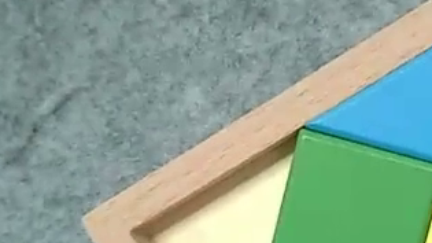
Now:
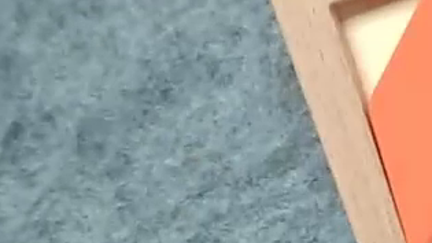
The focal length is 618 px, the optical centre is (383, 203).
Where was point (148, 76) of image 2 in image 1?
out of view
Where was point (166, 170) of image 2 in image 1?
out of view
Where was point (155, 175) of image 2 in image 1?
out of view
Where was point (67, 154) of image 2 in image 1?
out of view
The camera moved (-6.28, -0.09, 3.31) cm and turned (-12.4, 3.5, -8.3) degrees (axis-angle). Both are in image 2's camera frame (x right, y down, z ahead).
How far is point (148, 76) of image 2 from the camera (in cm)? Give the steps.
Match in image 1: out of view, so can't triangulate
Depth ≈ 12.8 cm
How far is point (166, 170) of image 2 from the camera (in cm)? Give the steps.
Match in image 1: out of view, so can't triangulate
Depth ≈ 13.5 cm
